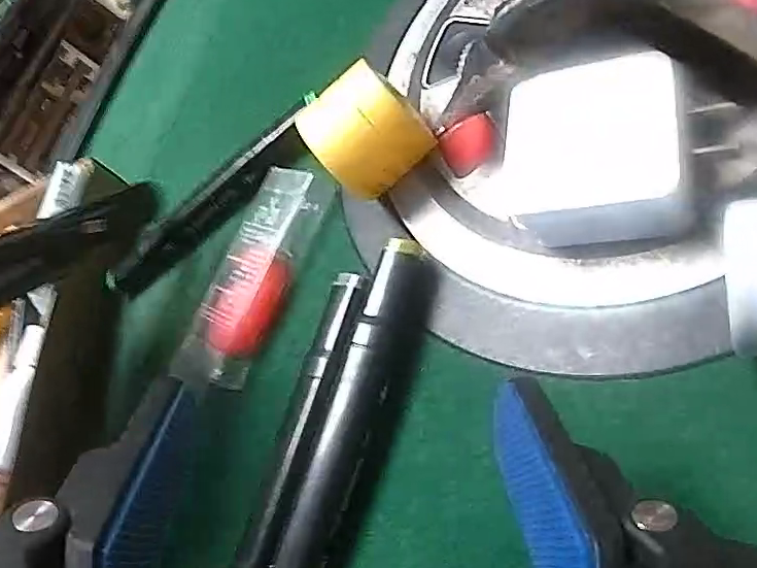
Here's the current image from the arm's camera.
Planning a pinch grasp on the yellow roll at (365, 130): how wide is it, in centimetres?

3.4

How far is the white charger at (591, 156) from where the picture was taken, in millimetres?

147

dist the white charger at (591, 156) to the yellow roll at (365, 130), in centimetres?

7.5

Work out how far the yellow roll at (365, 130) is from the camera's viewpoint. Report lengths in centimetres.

19.9

